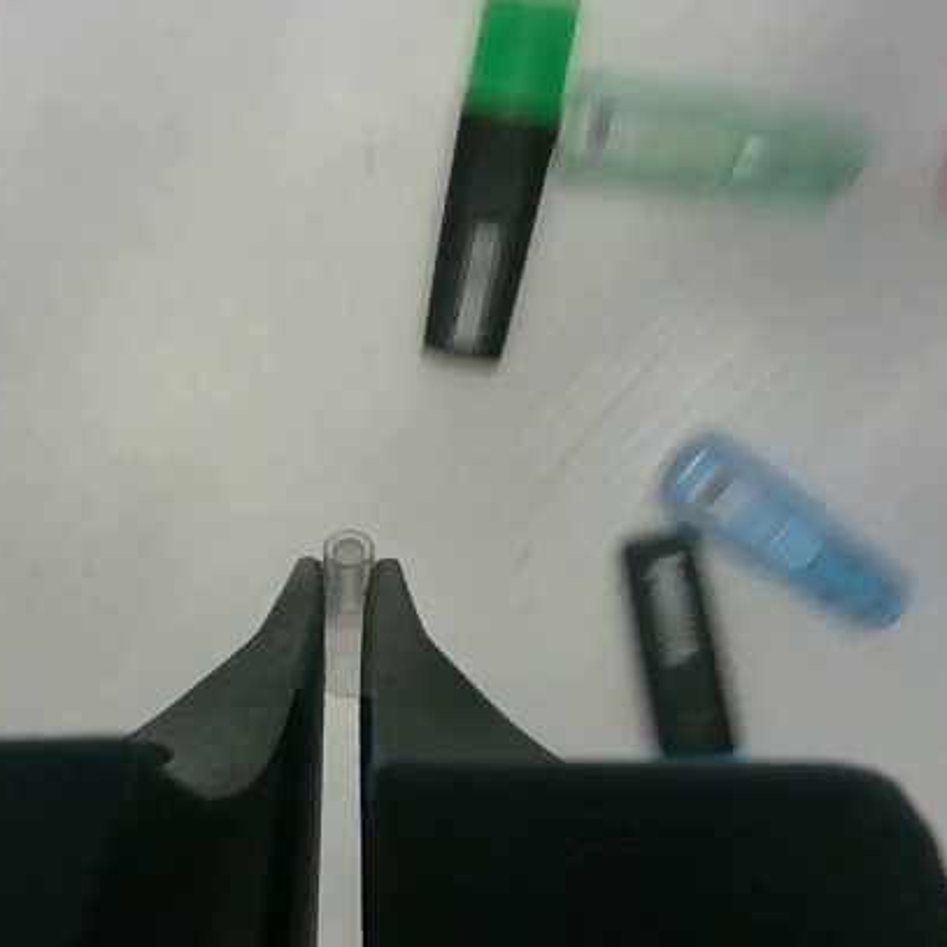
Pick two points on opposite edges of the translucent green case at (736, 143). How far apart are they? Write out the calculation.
Real size ~ 8.7 cm
Edge pixels: (564, 124), (865, 158)
Size in pixels = sqrt((865 - 564)**2 + (158 - 124)**2) = 303 px
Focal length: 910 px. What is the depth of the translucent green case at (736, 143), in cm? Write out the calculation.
Distance from the camera = focal length * real size / size in pixels = 910 * 8.7 / 303 = 26.1 cm
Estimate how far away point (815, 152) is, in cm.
25.0
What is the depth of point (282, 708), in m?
0.09
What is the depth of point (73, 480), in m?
0.29
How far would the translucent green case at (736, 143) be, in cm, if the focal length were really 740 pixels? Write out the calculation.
Distance from the camera = focal length * real size / size in pixels = 740 * 8.7 / 303 = 21.2 cm
